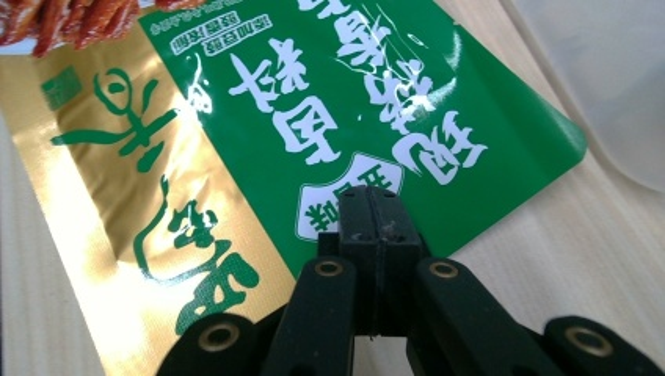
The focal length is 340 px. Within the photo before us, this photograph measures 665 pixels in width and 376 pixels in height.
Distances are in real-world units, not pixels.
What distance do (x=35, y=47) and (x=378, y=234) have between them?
14.8 centimetres

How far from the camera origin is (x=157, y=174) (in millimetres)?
111

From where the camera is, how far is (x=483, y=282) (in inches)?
4.36

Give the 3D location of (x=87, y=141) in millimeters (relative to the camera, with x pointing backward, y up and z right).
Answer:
(-116, 16, -84)

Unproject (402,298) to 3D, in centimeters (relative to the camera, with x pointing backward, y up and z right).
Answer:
(-7.8, -2.5, 1.6)

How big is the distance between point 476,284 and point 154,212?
9.6cm

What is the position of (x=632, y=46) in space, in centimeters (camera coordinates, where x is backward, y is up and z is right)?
(-9.6, 4.1, 8.5)

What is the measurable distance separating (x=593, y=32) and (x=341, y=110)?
83 mm

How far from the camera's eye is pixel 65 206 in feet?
0.372

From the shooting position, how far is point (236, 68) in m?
0.118

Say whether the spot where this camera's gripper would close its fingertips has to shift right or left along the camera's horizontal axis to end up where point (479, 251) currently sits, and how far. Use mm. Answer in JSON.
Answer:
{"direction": "right", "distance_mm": 41}

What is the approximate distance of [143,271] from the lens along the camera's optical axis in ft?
0.352

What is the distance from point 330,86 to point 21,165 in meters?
0.117

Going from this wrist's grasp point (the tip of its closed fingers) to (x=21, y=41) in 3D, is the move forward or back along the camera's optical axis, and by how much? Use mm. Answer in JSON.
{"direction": "forward", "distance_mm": 20}

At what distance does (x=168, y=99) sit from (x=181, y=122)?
0.034ft

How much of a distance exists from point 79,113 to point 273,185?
0.075 meters

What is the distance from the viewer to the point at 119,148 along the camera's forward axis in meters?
0.114

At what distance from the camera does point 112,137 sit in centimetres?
11.5

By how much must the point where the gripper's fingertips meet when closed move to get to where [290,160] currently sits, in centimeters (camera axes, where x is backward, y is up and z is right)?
(-0.2, 1.8, -2.2)

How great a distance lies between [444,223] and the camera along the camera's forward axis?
11.3cm

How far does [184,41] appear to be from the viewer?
0.119m

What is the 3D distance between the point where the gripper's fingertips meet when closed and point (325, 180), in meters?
0.015
